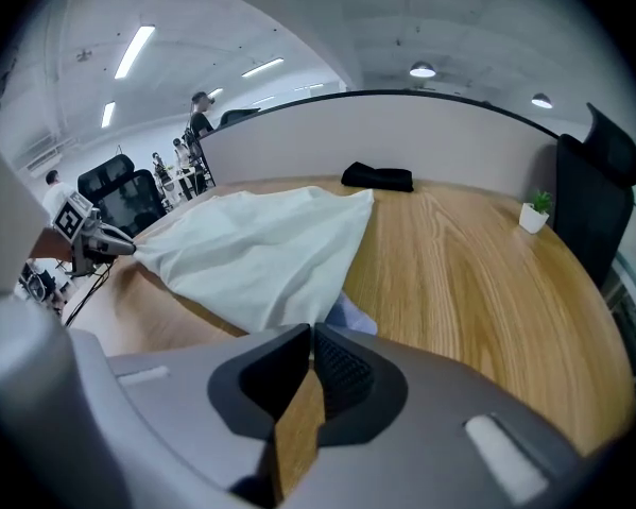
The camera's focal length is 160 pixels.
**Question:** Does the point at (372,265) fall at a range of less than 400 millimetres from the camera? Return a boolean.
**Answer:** true

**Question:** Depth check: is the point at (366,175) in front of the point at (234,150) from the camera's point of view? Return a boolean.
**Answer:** true

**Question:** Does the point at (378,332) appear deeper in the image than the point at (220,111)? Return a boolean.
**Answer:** false

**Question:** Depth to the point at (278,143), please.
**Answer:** 474 millimetres

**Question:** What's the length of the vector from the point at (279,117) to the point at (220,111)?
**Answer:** 6219 millimetres

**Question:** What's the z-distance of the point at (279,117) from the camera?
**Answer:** 410 millimetres

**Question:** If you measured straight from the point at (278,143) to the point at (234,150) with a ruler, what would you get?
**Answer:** 220 millimetres

